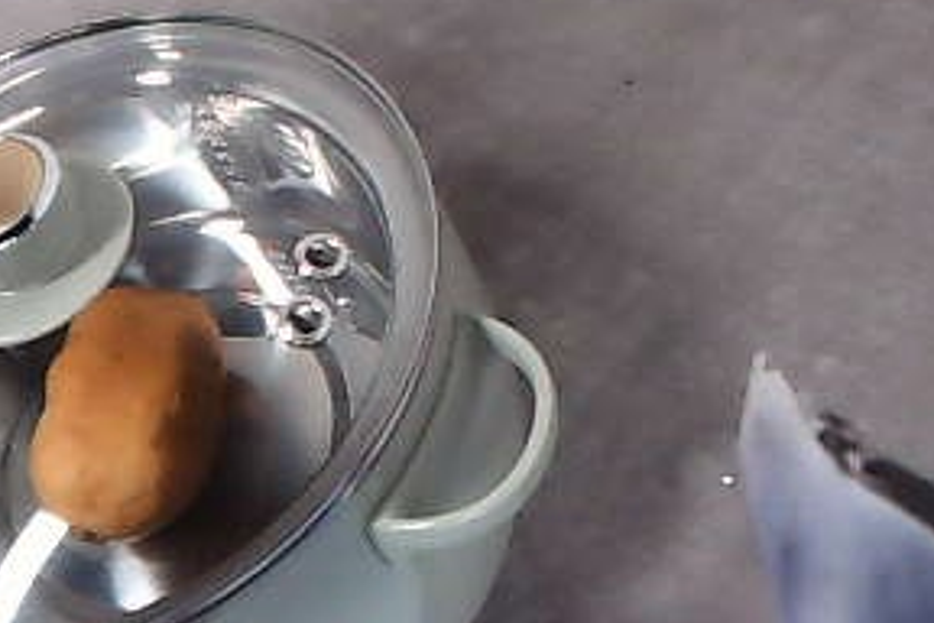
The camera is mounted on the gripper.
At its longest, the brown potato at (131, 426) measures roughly 3.3 in.
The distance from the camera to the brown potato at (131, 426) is 18.2 in.
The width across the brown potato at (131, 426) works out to 2.3 in.
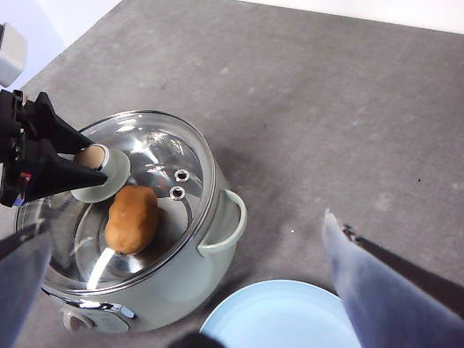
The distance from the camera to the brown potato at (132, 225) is 18.0 in.
